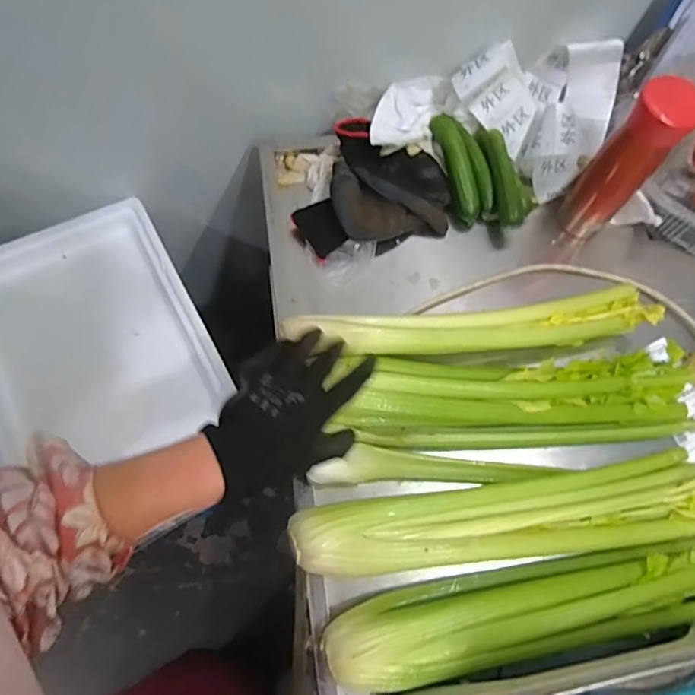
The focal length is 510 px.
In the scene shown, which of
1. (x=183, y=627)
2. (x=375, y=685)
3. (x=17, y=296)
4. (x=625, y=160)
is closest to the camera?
(x=375, y=685)

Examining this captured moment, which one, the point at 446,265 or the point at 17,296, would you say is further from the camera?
the point at 17,296

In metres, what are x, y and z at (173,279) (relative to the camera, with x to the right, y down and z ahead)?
(-0.244, -0.096, 0.712)

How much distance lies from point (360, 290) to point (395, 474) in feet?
0.720

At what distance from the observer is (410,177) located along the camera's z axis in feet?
2.133

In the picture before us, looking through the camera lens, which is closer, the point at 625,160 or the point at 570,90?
the point at 625,160

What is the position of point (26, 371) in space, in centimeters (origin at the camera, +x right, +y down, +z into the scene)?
(-44.8, 3.3, 70.8)

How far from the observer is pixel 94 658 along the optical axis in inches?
43.48

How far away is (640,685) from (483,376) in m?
0.290

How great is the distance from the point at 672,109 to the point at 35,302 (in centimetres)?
81.7

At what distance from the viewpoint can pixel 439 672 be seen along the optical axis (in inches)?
17.61

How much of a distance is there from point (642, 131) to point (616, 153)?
38 mm

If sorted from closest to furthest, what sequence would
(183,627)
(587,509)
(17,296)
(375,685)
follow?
(375,685), (587,509), (17,296), (183,627)

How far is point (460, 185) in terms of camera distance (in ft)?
2.080

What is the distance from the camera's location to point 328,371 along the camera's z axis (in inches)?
17.97

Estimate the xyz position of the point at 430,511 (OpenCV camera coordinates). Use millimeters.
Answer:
(79, 158, 488)

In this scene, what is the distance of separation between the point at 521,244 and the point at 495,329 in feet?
0.651

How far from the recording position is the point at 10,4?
0.781 m

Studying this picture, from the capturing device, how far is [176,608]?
1155 millimetres

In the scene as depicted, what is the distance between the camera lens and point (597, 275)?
0.632m

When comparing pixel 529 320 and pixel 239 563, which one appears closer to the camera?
pixel 529 320

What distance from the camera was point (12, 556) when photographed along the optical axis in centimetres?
30.2

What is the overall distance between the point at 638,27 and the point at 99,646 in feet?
4.802
